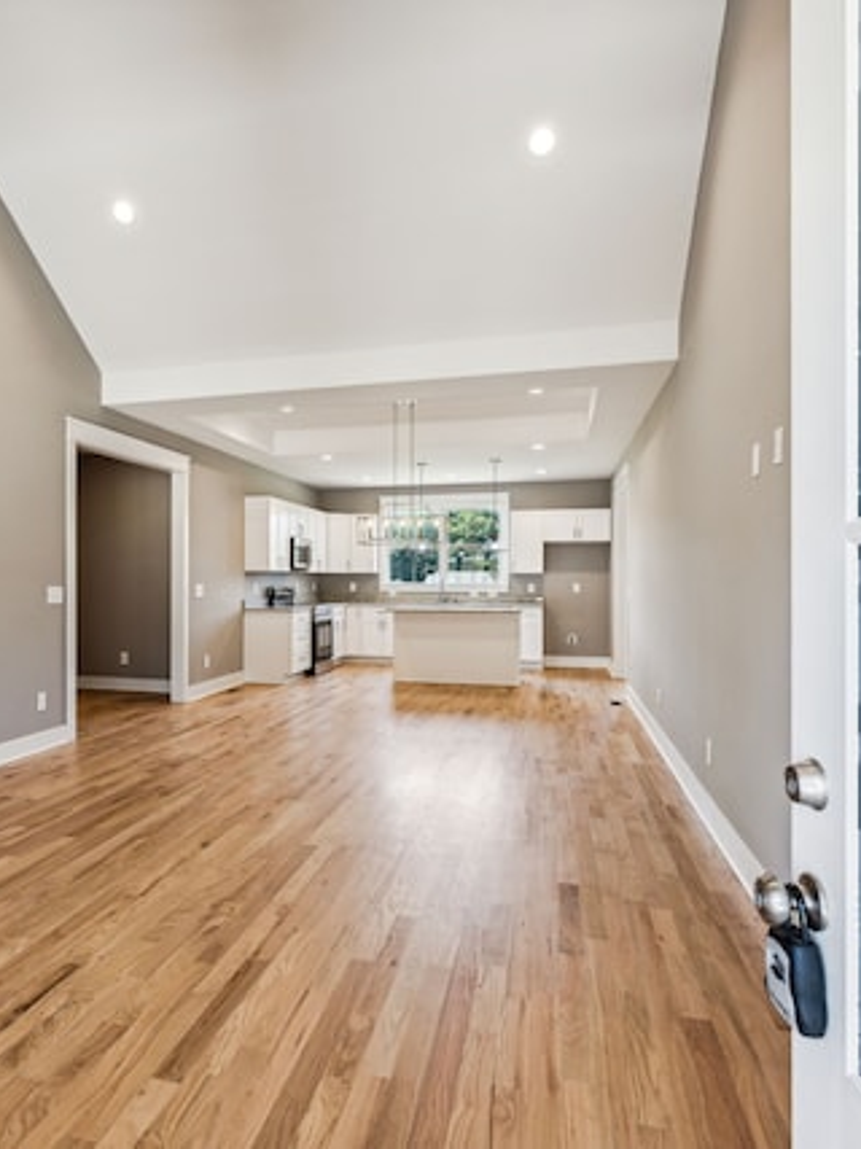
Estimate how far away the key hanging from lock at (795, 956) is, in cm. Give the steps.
Endpoints: (784, 880), (807, 1039)
Physical size ≈ 16.9 cm
Apparent size = √((807 − 784)² + (1039 − 880)²) = 161 px
Focal length ≈ 750 px
Depth = focal length × physical size ÷ apparent size = 750 × 16.9 ÷ 161 = 78.7 cm
